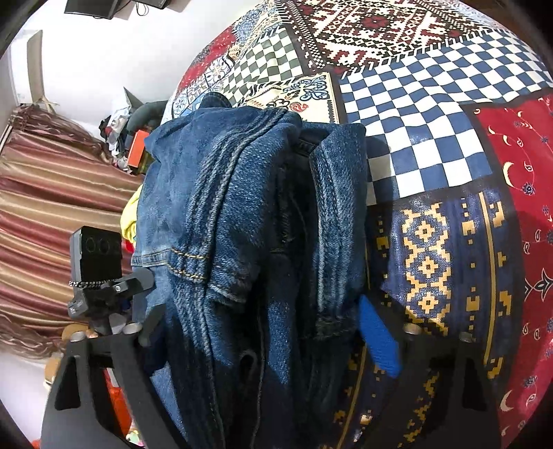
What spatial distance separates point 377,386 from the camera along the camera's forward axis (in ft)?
0.273

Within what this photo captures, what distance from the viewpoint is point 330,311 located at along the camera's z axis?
0.085m

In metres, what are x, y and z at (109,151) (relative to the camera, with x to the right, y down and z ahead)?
(-1.589, -0.766, 1.572)

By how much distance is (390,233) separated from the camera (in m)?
0.102

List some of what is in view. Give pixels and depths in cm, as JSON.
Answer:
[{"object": "patchwork quilt", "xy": [432, 103], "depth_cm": 9.0}]

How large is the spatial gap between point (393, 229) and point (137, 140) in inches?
63.64

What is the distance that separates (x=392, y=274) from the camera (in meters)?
0.098

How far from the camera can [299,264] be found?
90 mm

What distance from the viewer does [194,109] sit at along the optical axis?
1.374 feet

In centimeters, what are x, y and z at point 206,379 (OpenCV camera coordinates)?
(-2.6, 6.1, 6.8)

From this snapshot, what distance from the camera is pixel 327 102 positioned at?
159 millimetres

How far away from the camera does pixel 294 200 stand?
3.49 inches

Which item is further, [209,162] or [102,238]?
[102,238]

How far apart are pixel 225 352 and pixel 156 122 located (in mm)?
1717

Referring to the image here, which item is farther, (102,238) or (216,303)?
(102,238)

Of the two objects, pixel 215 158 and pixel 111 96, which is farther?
pixel 111 96

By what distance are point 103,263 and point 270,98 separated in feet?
0.913

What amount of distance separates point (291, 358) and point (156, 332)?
58 millimetres
